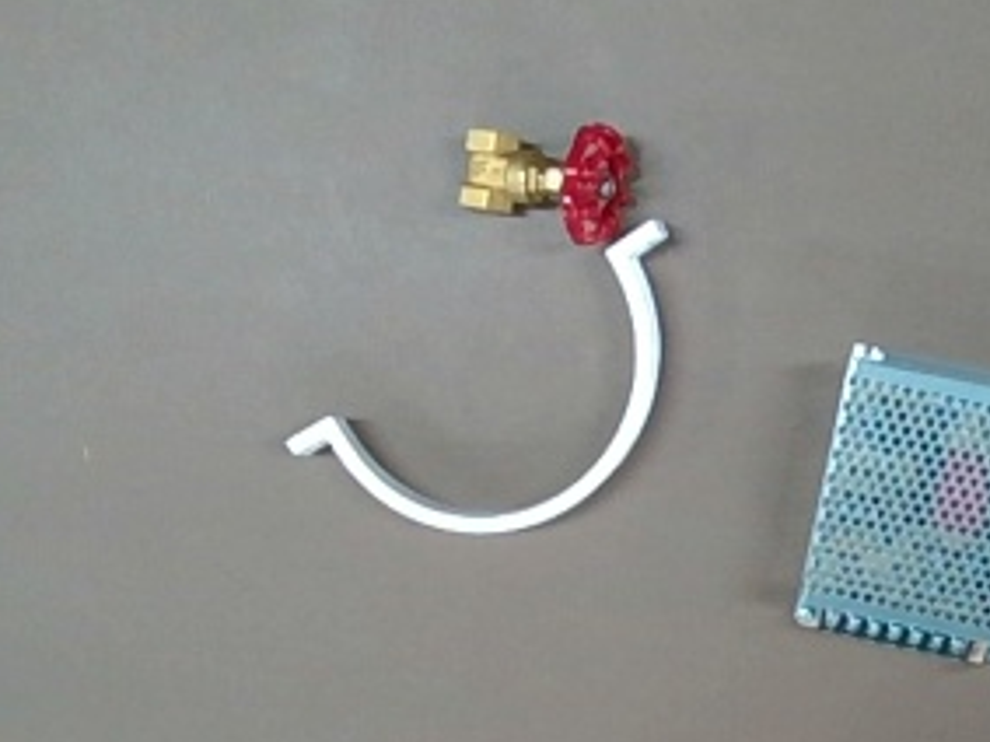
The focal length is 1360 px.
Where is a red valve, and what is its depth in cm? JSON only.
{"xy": [603, 162], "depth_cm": 57.4}
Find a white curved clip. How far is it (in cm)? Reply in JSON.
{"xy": [330, 435], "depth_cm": 62.0}
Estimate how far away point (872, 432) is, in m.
0.581
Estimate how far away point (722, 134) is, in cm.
60.2
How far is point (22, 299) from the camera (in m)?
0.646
